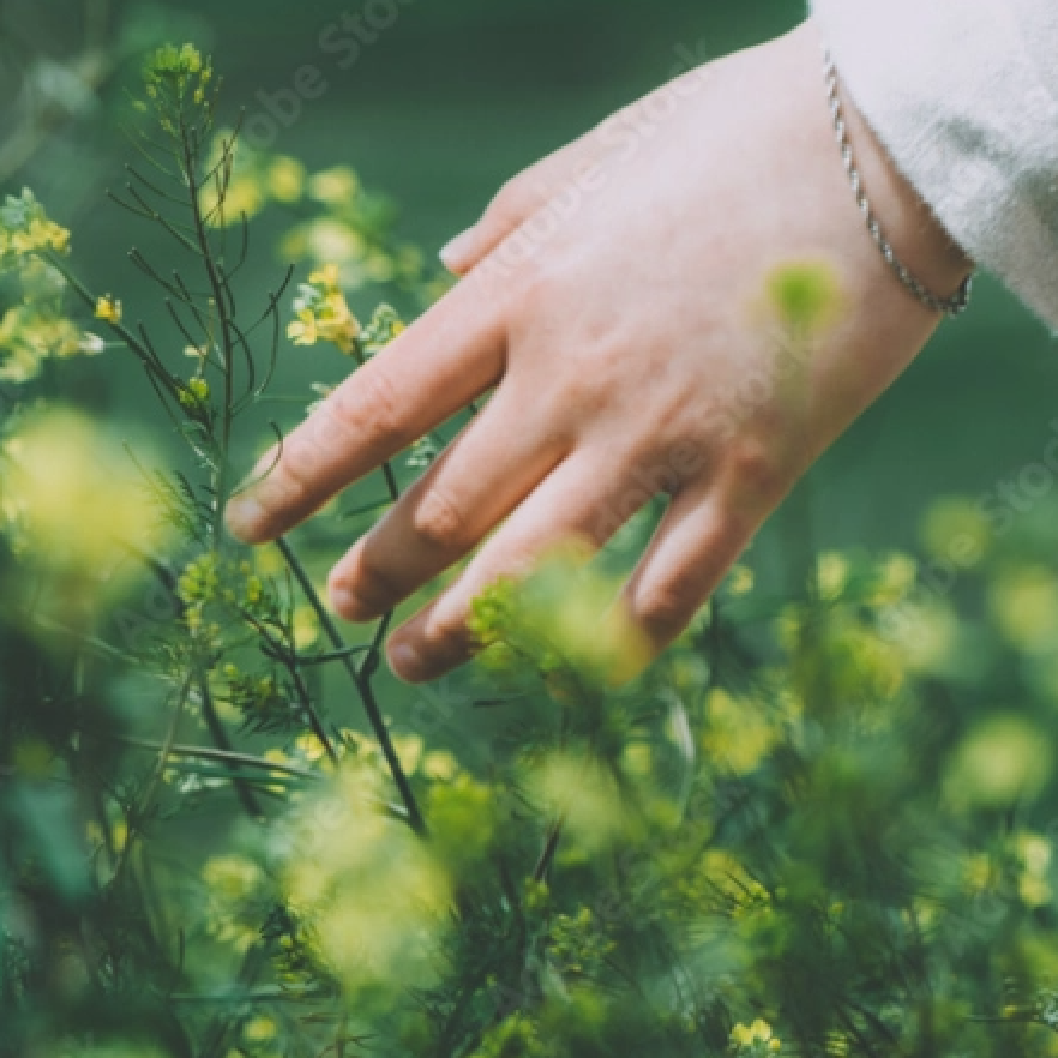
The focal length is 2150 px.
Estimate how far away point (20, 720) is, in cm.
35.9
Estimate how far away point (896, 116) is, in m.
0.396
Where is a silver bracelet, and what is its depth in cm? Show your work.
Position in the image: (872, 217)
Edge pixels: (826, 49), (941, 315)
Size in pixels = √((941 - 826)² + (315 - 49)²) = 290 px
Physical size ≈ 5.8 cm
Distance from the camera = focal length × physical size / size in pixels = 2150 × 5.8 / 290 = 43.0 cm
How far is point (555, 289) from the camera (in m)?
0.417
